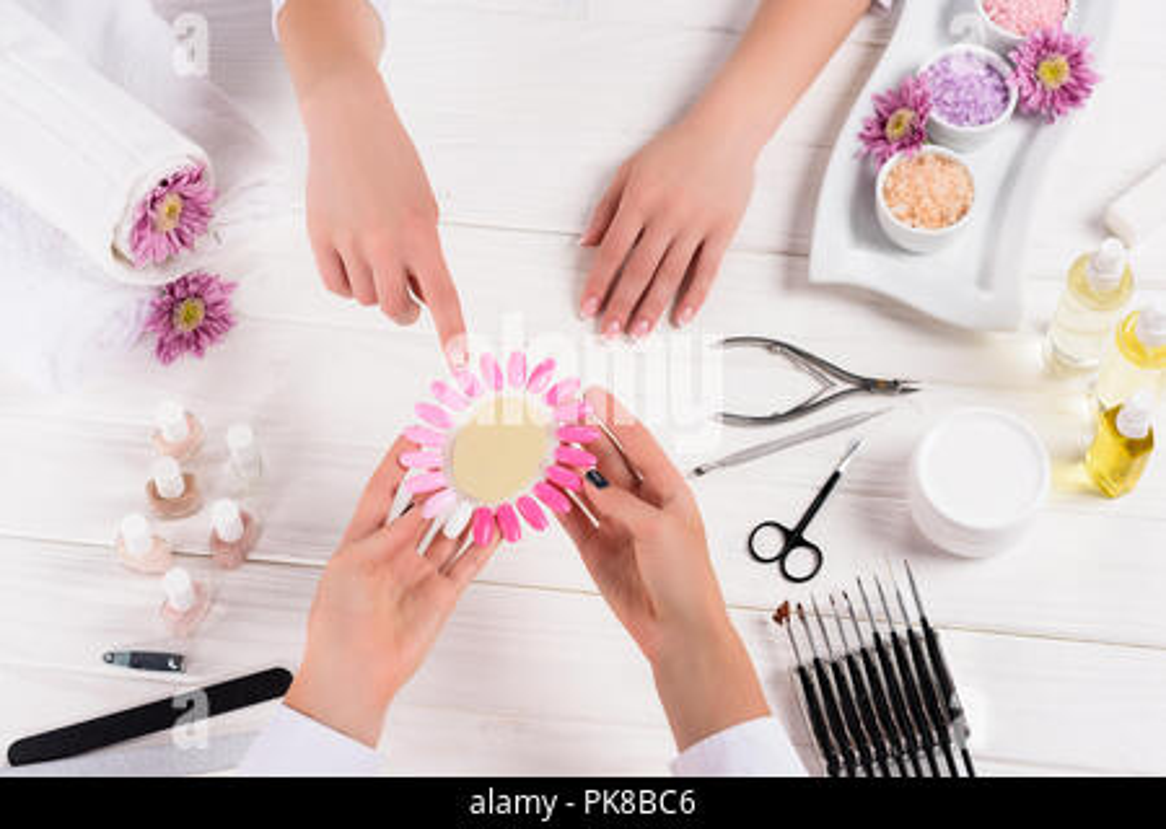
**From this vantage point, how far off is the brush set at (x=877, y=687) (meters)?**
0.952 m

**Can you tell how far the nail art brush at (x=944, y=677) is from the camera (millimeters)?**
946 mm

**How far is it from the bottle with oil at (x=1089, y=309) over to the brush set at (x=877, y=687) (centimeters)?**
26.5 cm

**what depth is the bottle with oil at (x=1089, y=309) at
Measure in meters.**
0.993 m

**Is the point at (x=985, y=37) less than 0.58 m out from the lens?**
no

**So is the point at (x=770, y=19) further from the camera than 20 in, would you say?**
yes

